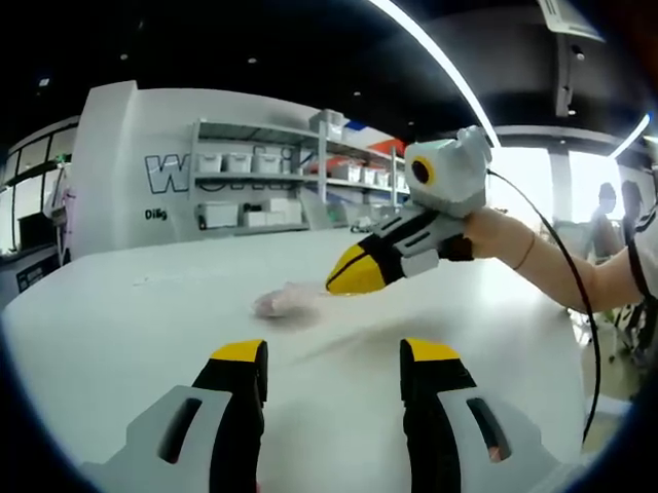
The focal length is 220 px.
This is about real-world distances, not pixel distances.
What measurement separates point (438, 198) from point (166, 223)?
3.082m

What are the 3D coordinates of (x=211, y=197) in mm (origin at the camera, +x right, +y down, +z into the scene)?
(-1669, -676, 2603)

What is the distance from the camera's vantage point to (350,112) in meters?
3.482

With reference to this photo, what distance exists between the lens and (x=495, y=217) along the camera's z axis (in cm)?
20.3

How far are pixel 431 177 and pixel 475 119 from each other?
5.193 meters

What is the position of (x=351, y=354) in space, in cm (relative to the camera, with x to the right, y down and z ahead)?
(1.7, 10.8, 20.0)

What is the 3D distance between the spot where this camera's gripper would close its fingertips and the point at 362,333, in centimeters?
13.1

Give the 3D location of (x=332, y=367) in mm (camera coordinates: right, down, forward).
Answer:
(-1, 110, 180)

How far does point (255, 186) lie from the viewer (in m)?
2.963

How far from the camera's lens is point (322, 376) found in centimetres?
16.7

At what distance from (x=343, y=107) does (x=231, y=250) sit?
368.4cm

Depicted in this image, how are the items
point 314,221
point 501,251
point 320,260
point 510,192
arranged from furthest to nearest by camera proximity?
1. point 510,192
2. point 314,221
3. point 320,260
4. point 501,251

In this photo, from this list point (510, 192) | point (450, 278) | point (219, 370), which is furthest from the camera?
point (510, 192)

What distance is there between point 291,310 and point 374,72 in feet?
11.826

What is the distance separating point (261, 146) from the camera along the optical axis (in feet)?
9.412

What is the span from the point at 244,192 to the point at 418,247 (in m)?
3.104

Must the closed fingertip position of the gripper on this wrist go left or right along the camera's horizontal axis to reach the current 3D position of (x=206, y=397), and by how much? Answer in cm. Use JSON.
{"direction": "left", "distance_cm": 4.2}

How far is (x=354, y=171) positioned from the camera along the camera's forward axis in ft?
10.510

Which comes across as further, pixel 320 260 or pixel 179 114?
pixel 179 114

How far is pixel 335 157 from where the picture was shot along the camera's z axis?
3555 mm

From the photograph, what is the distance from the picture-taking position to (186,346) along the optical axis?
0.592 ft

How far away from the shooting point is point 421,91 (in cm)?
293.1

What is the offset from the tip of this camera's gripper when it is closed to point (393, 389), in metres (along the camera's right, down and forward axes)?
(0.051, 0.067, 0.023)

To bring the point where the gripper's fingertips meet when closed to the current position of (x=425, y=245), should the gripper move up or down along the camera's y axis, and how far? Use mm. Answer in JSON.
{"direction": "up", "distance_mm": 52}

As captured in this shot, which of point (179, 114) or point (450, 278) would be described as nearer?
point (450, 278)

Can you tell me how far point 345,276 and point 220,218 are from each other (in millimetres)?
2557

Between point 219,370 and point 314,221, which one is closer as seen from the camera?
point 219,370
